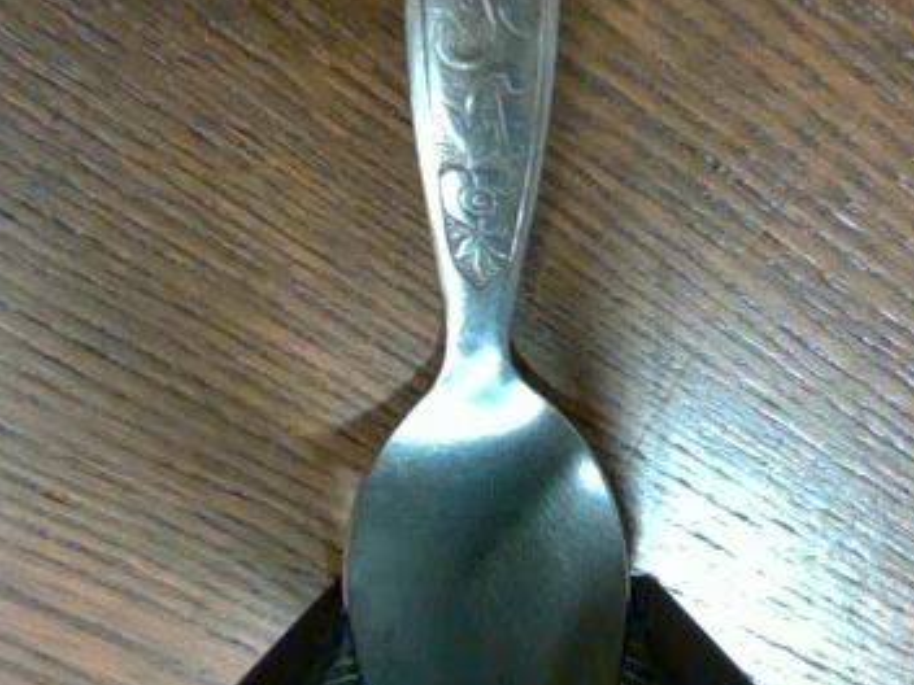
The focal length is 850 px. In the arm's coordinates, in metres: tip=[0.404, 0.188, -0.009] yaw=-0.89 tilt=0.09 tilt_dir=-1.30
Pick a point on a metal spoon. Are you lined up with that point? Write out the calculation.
Metal spoon: at (486, 559)
Spot straight below the gripper: (489, 622)
Gap right in the image ≈ -0.001 m
Gap up in the image ≈ 0.013 m
Image right, in the arm's axes = (cos(yaw), sin(yaw)) = (cos(-0.89), sin(-0.89)) = (0.629, -0.777)
Image up, in the arm's axes = (-sin(yaw), cos(yaw)) = (0.777, 0.629)
Move = gap right * image right + gap up * image up = -0.001 * (0.629, -0.777) + 0.013 * (0.777, 0.629) = (0.009, 0.009) m
New position = tip + move = (0.404, 0.188) + (0.009, 0.009) = (0.413, 0.197) m
Distance to move = sqrt(0.009^2 + 0.009^2) = 0.013 m
Lined up (within 0.02 m)? 0.013 < 0.02, so yes
